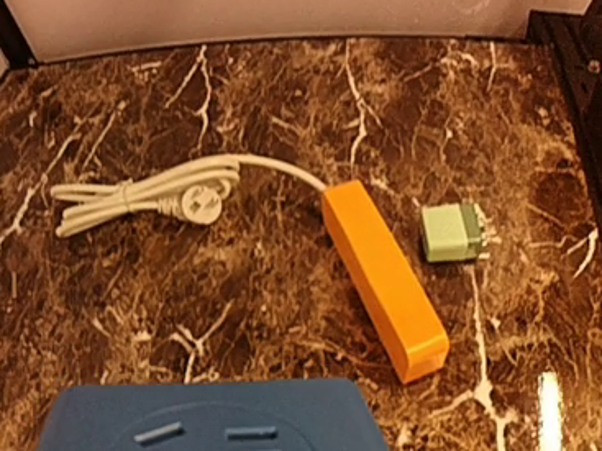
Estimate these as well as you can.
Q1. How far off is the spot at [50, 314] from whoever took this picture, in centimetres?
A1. 45.6cm

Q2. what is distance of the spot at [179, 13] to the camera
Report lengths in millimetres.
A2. 718mm

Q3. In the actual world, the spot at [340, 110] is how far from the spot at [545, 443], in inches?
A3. 14.4in

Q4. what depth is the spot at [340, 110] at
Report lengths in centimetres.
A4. 56.7cm

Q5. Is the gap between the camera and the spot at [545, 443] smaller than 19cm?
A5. No

